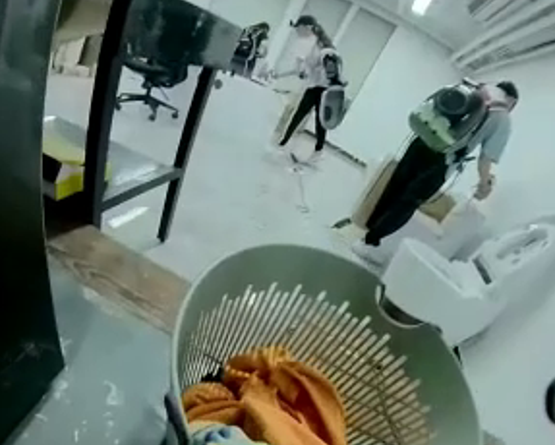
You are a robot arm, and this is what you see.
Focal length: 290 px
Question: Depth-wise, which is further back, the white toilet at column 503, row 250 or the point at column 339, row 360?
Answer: the white toilet at column 503, row 250

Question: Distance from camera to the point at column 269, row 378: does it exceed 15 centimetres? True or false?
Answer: true

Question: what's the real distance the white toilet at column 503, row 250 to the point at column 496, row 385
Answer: about 70.9 centimetres

